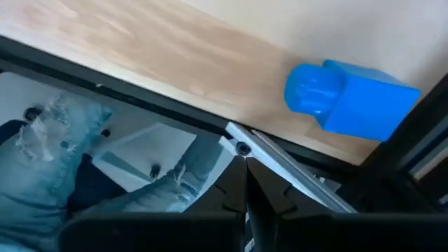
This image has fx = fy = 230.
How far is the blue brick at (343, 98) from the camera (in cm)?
12.0
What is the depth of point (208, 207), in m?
0.060
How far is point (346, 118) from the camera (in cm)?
12.4
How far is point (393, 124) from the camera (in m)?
0.125
